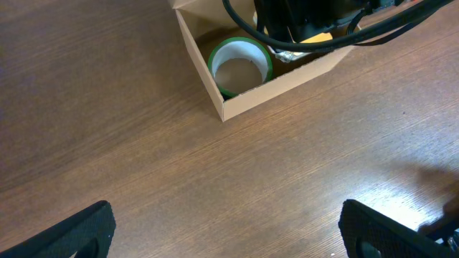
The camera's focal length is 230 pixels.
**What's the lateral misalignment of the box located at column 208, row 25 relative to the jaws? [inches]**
About 1.3 inches left, I think.

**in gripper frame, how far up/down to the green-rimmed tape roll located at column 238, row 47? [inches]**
The gripper should go 1.2 inches up.

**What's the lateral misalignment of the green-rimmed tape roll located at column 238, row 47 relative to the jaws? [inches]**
About 0.5 inches right, I think.

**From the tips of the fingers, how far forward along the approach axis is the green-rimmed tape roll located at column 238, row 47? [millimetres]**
294 millimetres ahead.

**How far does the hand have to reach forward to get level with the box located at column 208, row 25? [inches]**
12.1 inches or so.

